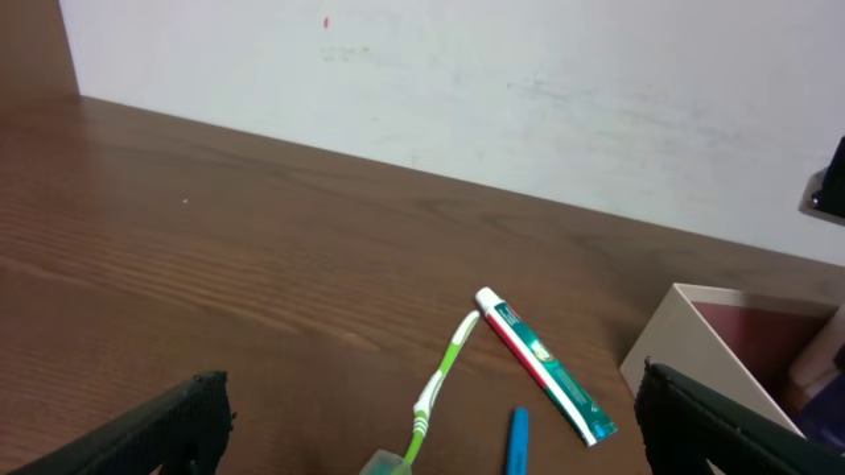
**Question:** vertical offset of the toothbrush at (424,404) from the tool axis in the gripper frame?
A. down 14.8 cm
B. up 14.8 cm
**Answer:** A.

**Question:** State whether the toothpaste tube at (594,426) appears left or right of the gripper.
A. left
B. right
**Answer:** B.

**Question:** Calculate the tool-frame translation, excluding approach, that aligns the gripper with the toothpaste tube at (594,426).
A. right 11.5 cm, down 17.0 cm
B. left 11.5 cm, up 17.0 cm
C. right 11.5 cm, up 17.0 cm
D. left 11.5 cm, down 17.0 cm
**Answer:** A.

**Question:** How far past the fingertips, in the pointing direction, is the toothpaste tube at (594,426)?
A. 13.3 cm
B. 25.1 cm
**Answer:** A.

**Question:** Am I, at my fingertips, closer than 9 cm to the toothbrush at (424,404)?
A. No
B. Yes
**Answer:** A.

